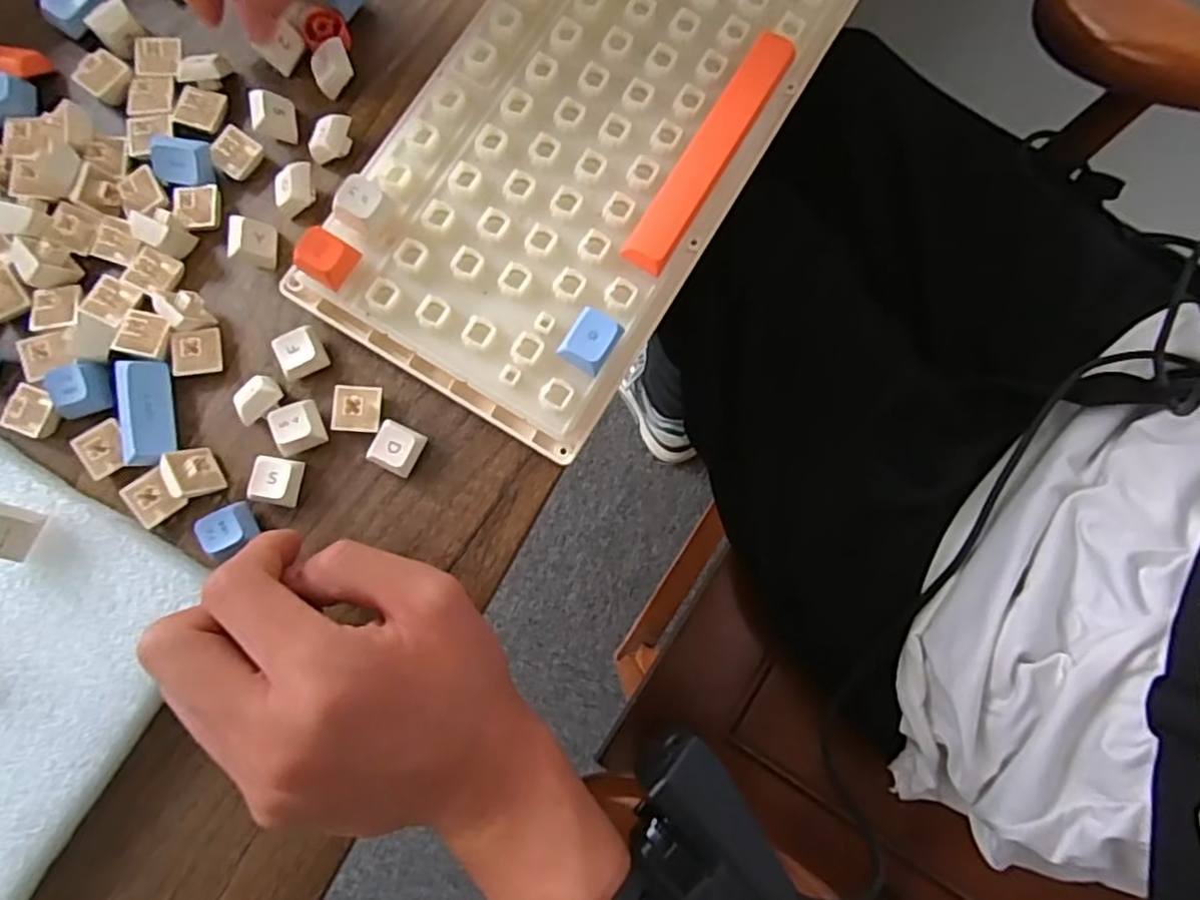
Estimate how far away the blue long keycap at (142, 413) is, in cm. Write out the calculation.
Opposite edges: (142, 360), (150, 466)
Physical size ≈ 4.1 cm
Size in the image = √((150 − 142)² + (466 − 360)²) = 106 px
Focal length ≈ 680 px
Distance from the camera = focal length × physical size / size in the image = 680 × 4.1 / 106 = 26.3 cm
